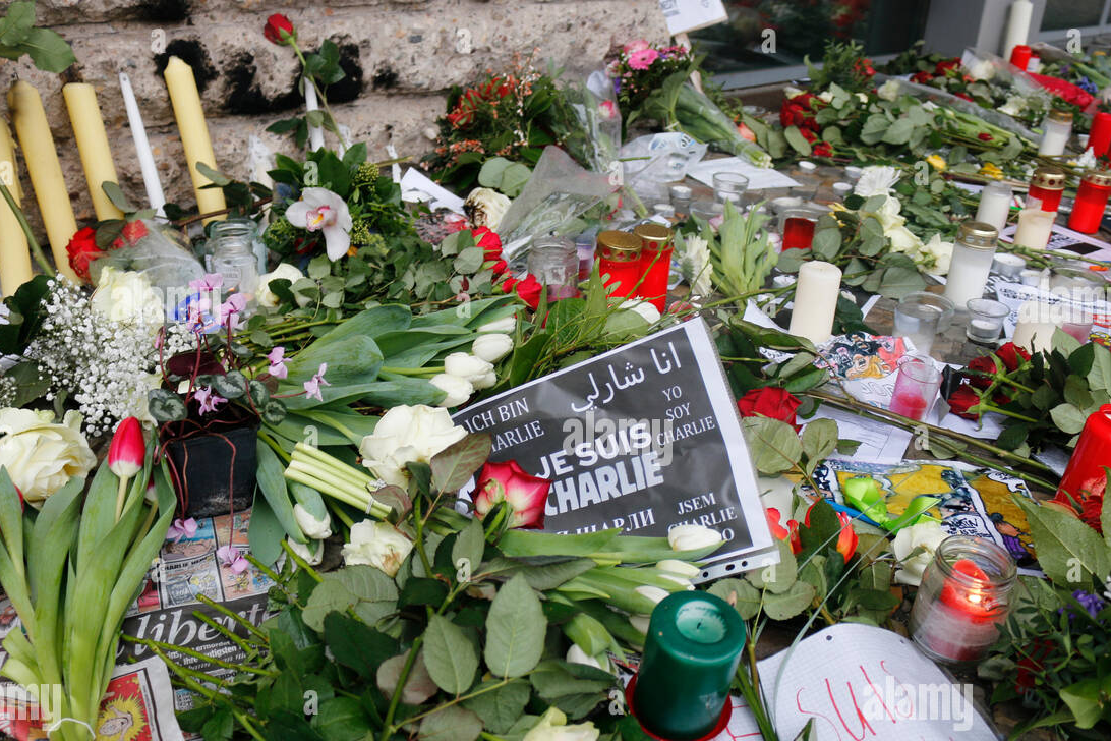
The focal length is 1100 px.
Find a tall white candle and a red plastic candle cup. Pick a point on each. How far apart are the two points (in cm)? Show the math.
Tall white candle: at (141, 146), depth: about 130.8 cm
Red plastic candle cup: at (1106, 449), depth: about 93.8 cm
Gap in the image plane: about 105.3 cm
Depth gap = 130.8 - 93.8 = 37.0 cm
Straight-line distance = sqrt(gap in the image plane^2 + depth gap^2) = sqrt(105.3^2 + 37.0^2) = 111.6 cm
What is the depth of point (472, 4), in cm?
167.3
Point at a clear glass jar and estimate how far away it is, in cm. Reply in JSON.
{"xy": [962, 600], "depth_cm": 82.4}
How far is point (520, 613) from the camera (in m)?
0.707
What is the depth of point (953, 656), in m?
0.845
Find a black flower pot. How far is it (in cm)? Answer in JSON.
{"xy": [215, 470], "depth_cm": 90.6}
